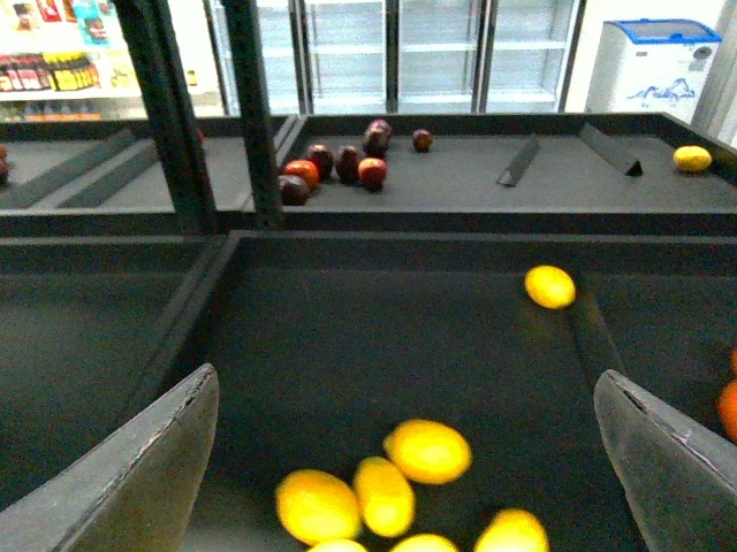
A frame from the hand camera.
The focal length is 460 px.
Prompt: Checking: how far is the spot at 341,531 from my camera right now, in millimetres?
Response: About 432 mm

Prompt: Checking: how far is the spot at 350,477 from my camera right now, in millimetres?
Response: About 527 mm

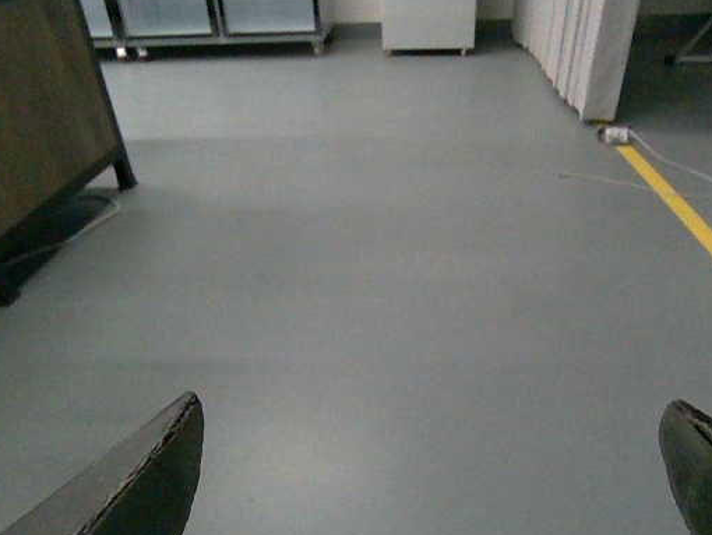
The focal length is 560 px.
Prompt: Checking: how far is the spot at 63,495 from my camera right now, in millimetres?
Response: About 73 mm

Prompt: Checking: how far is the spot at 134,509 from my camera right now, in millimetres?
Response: About 76 mm

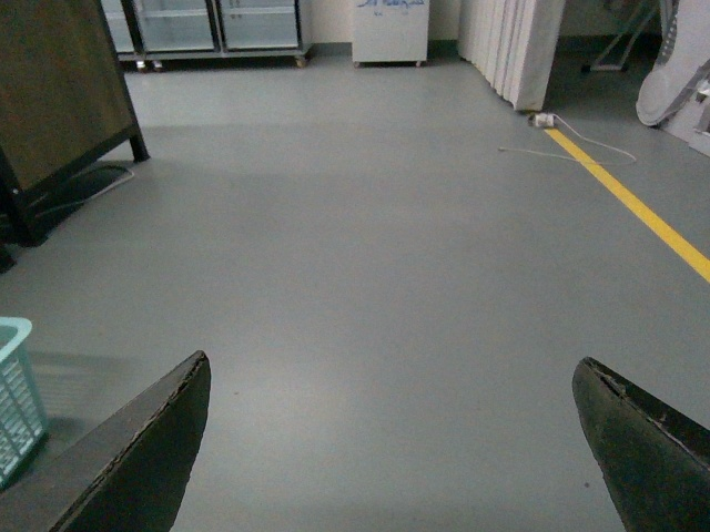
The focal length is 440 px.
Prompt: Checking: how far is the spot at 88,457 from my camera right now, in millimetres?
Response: About 67 mm

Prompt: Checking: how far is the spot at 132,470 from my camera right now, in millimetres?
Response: About 70 mm

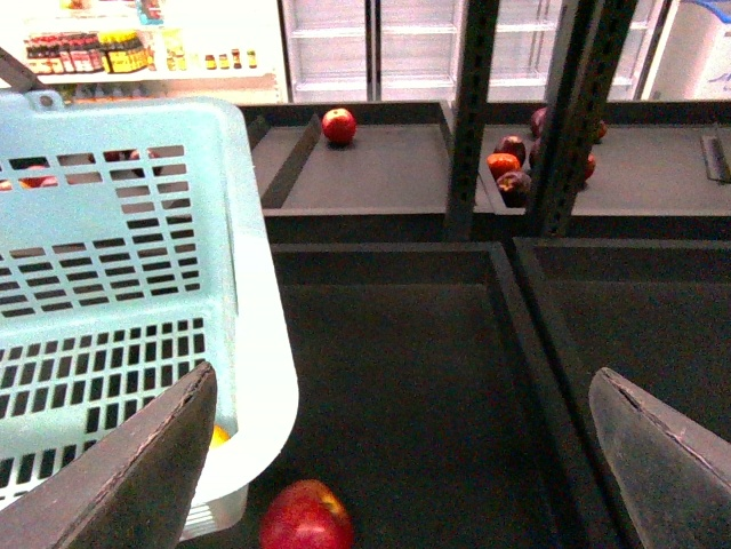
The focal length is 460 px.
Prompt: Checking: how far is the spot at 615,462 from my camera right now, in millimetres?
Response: About 91 mm

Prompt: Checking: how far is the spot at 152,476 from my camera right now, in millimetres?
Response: About 74 mm

